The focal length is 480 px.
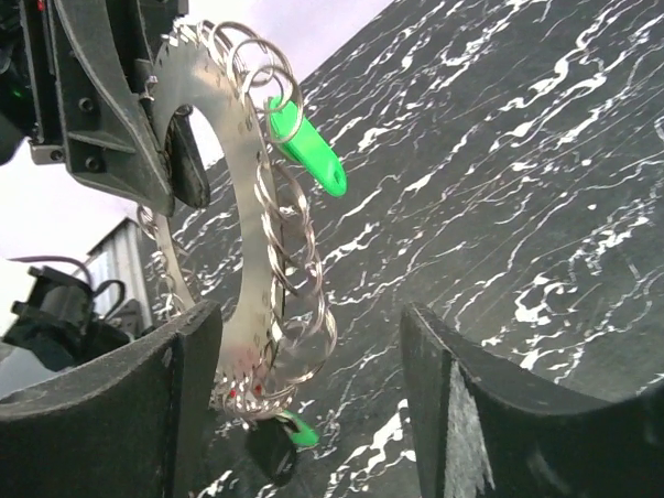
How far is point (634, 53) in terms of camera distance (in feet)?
1.433

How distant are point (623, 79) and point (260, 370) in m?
0.432

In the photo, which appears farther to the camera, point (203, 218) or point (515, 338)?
point (203, 218)

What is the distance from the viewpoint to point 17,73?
11.86 inches

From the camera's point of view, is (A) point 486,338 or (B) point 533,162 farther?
(B) point 533,162

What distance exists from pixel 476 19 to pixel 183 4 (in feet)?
1.541

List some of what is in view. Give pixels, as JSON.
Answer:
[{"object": "green key", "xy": [308, 150]}, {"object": "keyring", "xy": [235, 260]}]

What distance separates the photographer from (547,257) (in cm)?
36.5

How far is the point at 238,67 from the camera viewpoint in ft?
0.506

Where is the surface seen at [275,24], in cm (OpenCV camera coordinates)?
(-8.9, -35.5, 75.7)

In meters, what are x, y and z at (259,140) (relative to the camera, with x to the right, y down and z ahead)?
(-0.023, -0.034, 0.149)

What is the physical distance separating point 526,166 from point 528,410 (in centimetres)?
41.0

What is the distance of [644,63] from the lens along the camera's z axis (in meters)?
0.424

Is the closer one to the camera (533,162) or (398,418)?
(398,418)

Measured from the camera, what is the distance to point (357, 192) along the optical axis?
0.535 metres

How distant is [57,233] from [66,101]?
0.650 metres

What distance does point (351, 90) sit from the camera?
2.217 ft

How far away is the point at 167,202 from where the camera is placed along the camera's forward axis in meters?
0.210
